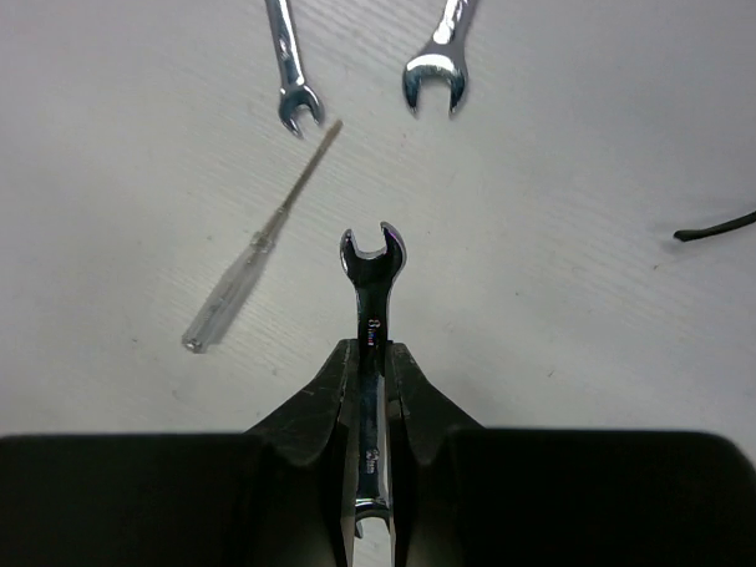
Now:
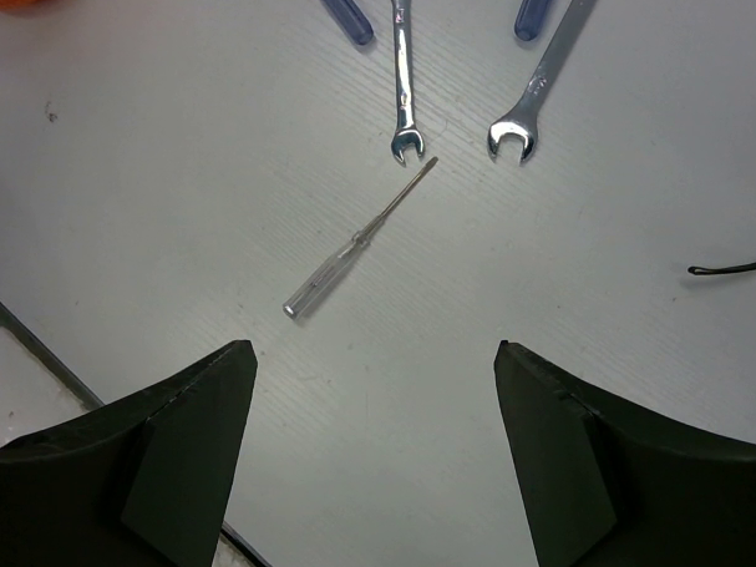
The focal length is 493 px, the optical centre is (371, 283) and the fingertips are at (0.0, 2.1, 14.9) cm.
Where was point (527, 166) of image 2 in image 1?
[459, 117]
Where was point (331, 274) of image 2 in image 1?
[234, 291]
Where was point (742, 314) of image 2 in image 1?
[738, 277]
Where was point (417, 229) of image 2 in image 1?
[332, 219]
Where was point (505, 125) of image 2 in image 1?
[425, 59]
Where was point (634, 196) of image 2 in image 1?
[599, 141]
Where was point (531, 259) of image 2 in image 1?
[478, 240]
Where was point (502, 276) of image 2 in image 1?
[445, 265]
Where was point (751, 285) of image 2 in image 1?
[747, 241]
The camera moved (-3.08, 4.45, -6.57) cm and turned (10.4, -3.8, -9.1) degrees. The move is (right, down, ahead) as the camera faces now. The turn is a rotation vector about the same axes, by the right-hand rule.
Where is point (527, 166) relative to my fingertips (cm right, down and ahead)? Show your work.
In image 1: (459, 117)
Lens distortion: small
Corrected for the turn = (459, 117) rotated by (-10.4, 3.8, 9.1) degrees = (507, 228)
Disparity in y = 228 - 166 = 62 px
Pixels from centre = 228 - 283 = -55 px
Depth = (focal length * move down - pixels from centre * move ahead) / disparity = (493 * 4.45 - (-55) * (-6.57)) / 62 = (2193.85 - 361.35) / 62 = 1832.5 / 62 = 29.6 cm
Right of the camera = (x - centre x) * depth / focal length = (527 - 371) * 29.6 / 493 = 9.4 cm
Down from the camera = (y - centre y) * depth / focal length = (166 - 283) * 29.6 / 493 = -7.0 cm
From the fingertips = (right, down, depth) - fingertips = (9.4, -7.0, 29.6) - (0.0, 2.1, 14.9) = (9.4, -9.1, 14.7) cm
Between the fingers? no
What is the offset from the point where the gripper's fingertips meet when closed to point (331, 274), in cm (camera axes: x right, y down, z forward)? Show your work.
In image 1: (234, 291)
Lens distortion: small
Corrected for the turn = (234, 291) rotated by (-10.4, 3.8, 9.1) degrees = (260, 361)
Disparity in y = 361 - 274 = 87 px
Pixels from centre = 361 - 283 = 78 px
Depth = (focal length * move down - pixels from centre * move ahead) / disparity = (493 * 4.45 - 78 * (-6.57)) / 87 = (2193.85 - (-512.46)) / 87 = 2706.31 / 87 = 31.1 cm
Right of the camera = (x - centre x) * depth / focal length = (331 - 371) * 31.1 / 493 = -2.5 cm
Down from the camera = (y - centre y) * depth / focal length = (274 - 283) * 31.1 / 493 = -0.6 cm
From the fingertips = (right, down, depth) - fingertips = (-2.5, -0.6, 31.1) - (0.0, 2.1, 14.9) = (-2.5, -2.7, 16.2) cm
Between the fingers? no
